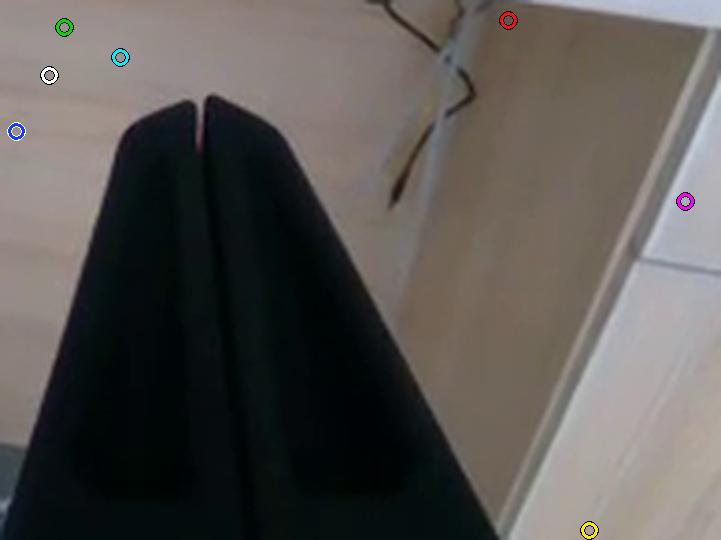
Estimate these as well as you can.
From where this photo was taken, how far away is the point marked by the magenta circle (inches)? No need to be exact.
Along the camera's viewing axis, the point marked by the magenta circle is 24 inches out.
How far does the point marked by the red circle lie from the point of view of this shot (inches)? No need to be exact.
Seen from the camera, the point marked by the red circle lies at a depth of 37 inches.
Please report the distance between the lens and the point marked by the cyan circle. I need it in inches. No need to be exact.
The z-distance from the camera to the point marked by the cyan circle is 43 inches.
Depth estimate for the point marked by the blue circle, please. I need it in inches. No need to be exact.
Looking through the camera, the point marked by the blue circle is about 45 inches away.
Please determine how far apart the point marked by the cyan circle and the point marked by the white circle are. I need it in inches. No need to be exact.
The real-world distance between the point marked by the cyan circle and the point marked by the white circle is approximately 3 inches.
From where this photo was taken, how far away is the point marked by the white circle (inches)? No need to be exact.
The point marked by the white circle is at a depth of 44 inches.
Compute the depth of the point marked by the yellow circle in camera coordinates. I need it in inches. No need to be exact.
In camera coordinates, the point marked by the yellow circle has a depth of 30 inches.
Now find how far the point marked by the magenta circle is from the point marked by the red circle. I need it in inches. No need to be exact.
Taking depth into account, the point marked by the red circle and the point marked by the magenta circle are 14 inches apart.
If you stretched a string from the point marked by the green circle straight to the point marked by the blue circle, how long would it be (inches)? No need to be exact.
The distance separating the point marked by the green circle and the point marked by the blue circle is roughly 5 inches.
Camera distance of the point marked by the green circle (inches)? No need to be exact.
Looking through the camera, the point marked by the green circle is about 43 inches away.
